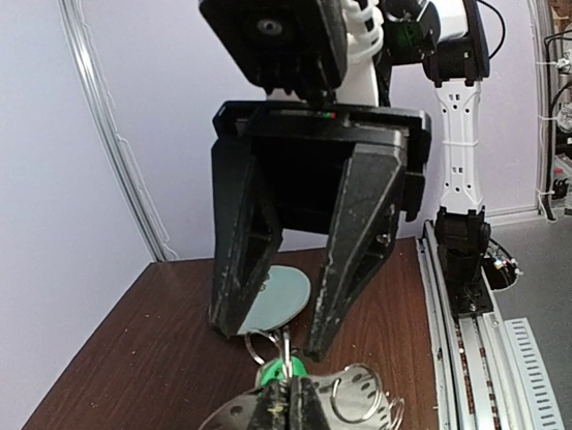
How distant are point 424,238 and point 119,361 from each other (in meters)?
0.688

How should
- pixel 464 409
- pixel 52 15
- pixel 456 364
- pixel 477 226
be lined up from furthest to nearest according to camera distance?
pixel 52 15 > pixel 477 226 > pixel 456 364 > pixel 464 409

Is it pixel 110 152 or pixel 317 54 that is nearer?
pixel 317 54

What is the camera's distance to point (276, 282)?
2.268 feet

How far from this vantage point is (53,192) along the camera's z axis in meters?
0.654

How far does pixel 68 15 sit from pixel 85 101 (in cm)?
24.1

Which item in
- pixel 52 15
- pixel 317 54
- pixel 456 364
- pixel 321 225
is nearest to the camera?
pixel 317 54

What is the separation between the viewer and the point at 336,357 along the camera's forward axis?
0.496 meters

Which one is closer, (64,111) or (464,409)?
(464,409)

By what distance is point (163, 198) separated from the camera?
0.897 meters

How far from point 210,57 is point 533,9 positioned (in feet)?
2.228

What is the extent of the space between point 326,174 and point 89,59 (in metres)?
0.874

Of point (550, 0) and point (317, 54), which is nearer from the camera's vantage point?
point (317, 54)

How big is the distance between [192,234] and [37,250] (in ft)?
1.397

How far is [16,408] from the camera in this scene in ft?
1.479

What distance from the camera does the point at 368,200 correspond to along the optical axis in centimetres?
12.1

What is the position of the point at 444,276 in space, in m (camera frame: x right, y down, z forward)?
(0.282, 0.109, 0.570)

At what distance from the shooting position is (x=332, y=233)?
0.395 ft

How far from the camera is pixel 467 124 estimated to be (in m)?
0.424

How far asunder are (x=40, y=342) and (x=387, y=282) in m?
0.702

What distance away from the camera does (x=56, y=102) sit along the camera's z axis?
67.0 cm

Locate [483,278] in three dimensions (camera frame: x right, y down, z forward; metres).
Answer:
(0.344, 0.110, 0.534)

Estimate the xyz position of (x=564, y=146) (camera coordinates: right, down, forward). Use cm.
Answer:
(91.3, -22.3, 87.6)
